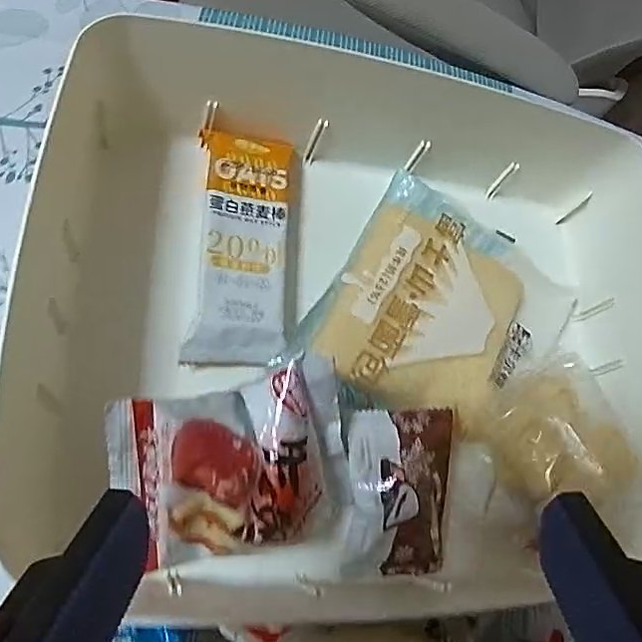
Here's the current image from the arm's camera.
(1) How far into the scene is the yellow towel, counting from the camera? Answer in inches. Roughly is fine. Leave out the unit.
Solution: not visible
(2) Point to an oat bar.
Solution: (245, 253)
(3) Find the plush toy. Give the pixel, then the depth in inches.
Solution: not found
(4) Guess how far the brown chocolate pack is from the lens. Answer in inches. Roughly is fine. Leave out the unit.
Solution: 11
